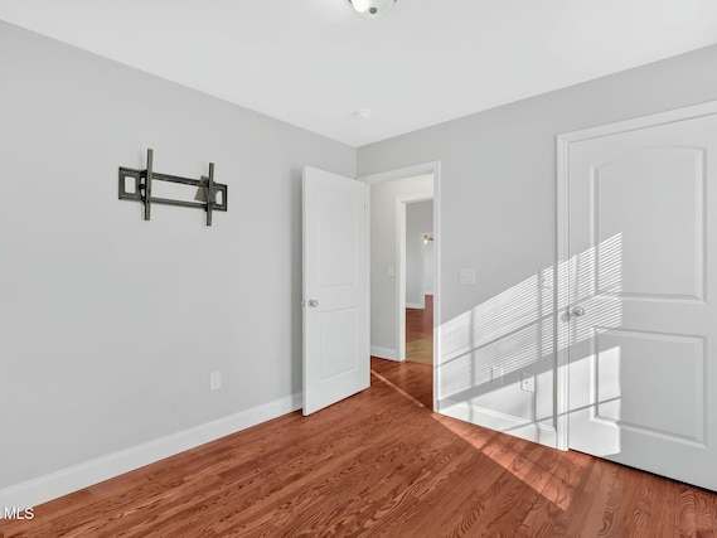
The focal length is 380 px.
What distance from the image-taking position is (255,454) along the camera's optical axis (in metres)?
2.52

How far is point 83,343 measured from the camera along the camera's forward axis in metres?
2.16

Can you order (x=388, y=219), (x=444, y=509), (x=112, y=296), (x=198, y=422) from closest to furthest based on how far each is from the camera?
(x=444, y=509) → (x=112, y=296) → (x=198, y=422) → (x=388, y=219)

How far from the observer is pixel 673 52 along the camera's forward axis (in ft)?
6.71

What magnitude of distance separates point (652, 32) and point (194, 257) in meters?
2.97

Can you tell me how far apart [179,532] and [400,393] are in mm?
2222

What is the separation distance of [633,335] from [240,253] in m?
2.71

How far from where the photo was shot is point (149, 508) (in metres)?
1.97

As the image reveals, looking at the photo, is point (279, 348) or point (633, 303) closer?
point (633, 303)

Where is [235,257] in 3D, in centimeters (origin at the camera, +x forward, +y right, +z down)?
(287, -93, -9)

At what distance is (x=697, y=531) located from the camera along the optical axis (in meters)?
1.70

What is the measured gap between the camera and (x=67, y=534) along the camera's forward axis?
178 centimetres

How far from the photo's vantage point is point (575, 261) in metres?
2.43

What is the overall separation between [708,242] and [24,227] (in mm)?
3609

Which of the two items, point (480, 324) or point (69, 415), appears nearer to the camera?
point (69, 415)

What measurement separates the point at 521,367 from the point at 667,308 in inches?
38.0

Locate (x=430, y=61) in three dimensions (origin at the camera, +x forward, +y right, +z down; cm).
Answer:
(219, 43, -122)

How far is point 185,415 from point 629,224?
3110 mm

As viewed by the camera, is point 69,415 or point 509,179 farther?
point 509,179

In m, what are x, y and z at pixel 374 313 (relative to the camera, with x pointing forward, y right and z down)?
(4.98, 0.22, 0.59)

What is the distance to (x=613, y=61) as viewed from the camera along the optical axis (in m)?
2.15

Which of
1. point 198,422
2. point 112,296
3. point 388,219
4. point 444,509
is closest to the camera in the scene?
point 444,509

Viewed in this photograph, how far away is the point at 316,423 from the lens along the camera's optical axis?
2.97m
